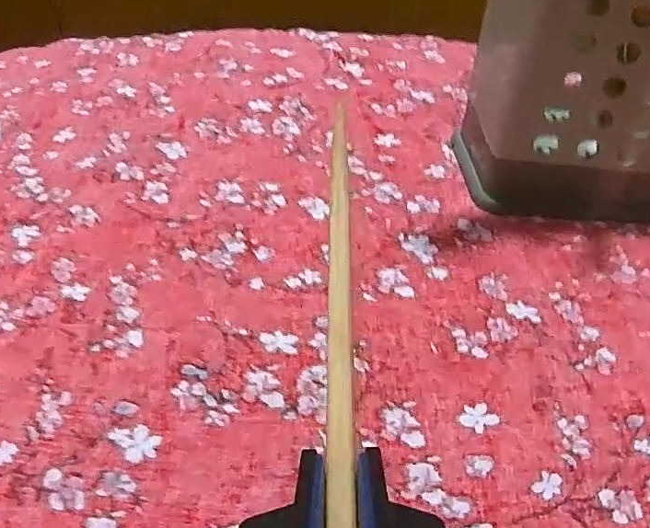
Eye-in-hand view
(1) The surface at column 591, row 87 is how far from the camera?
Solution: 17.3cm
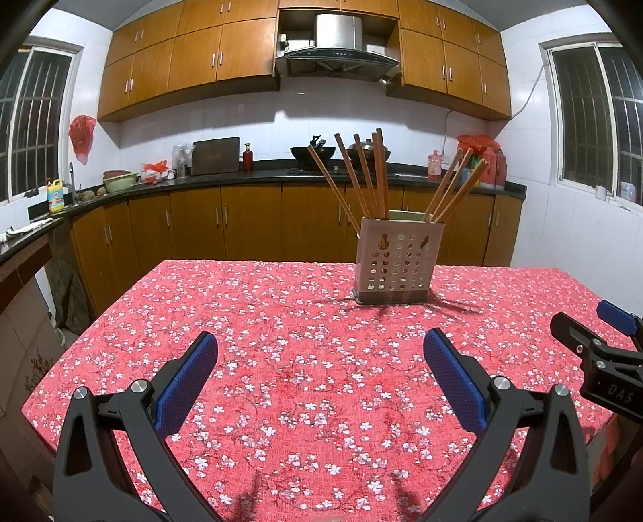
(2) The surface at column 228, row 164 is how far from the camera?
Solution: 179.9cm
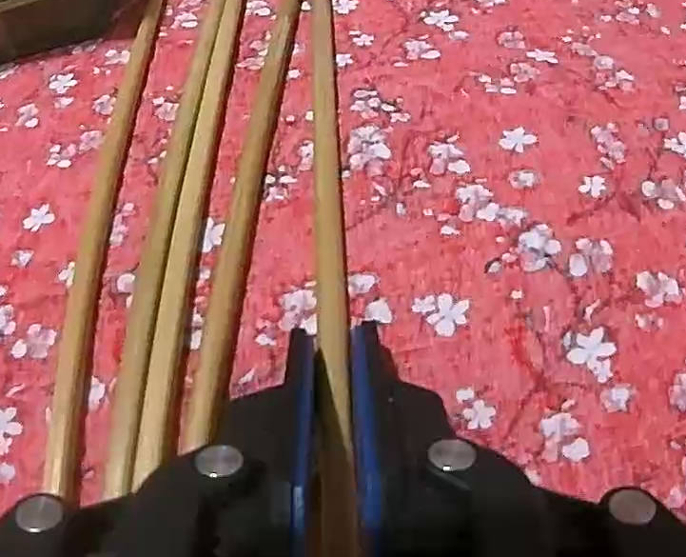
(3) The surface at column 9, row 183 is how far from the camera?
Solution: 17.1cm
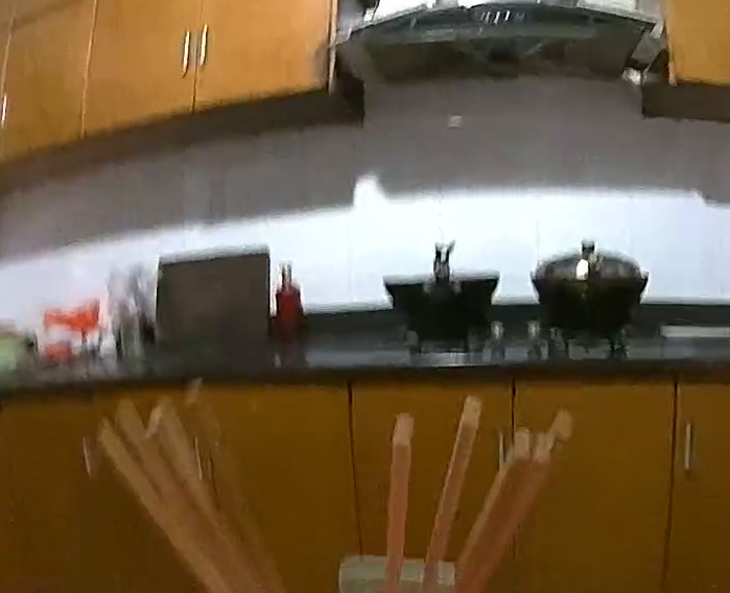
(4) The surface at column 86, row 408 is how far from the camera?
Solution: 166.0cm
